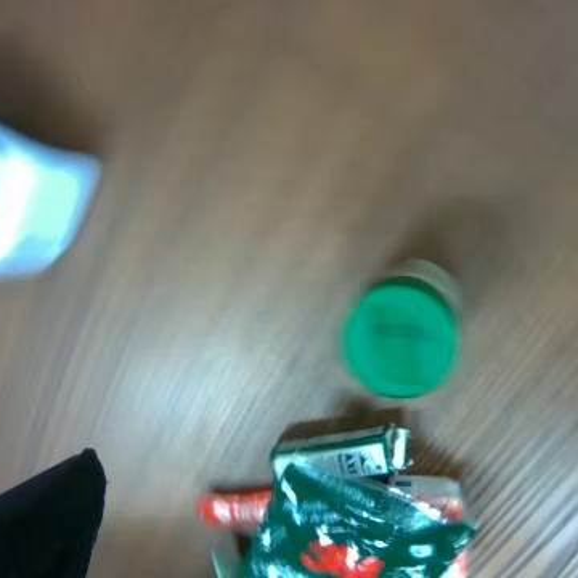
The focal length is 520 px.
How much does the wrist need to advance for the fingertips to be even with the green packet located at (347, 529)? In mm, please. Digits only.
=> 189
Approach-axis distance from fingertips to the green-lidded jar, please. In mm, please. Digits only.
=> 170
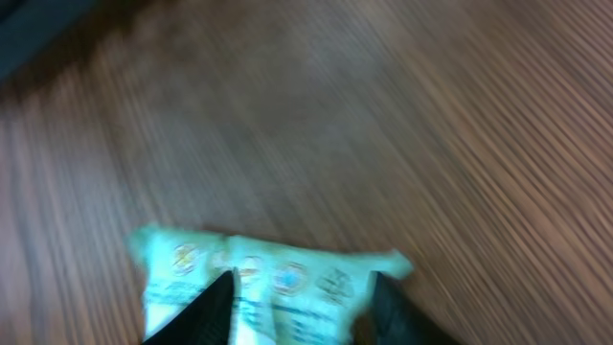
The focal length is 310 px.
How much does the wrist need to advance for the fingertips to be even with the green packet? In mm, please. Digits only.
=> 23
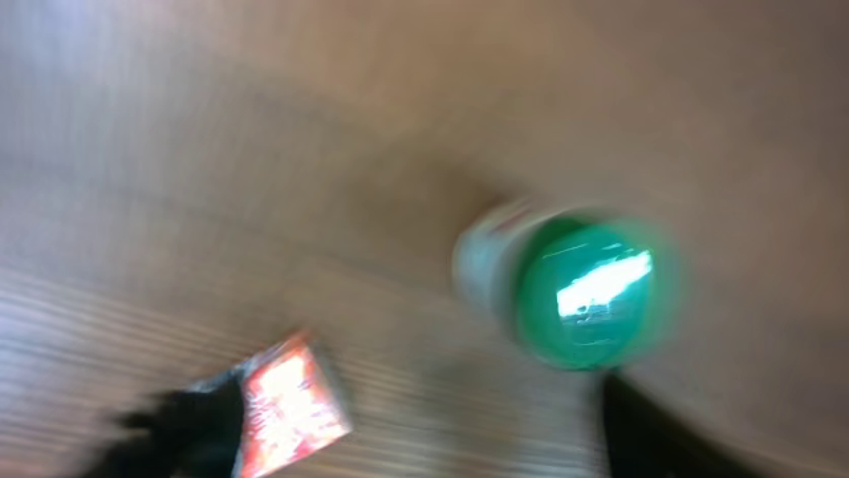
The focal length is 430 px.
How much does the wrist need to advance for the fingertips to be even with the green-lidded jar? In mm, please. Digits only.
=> 74
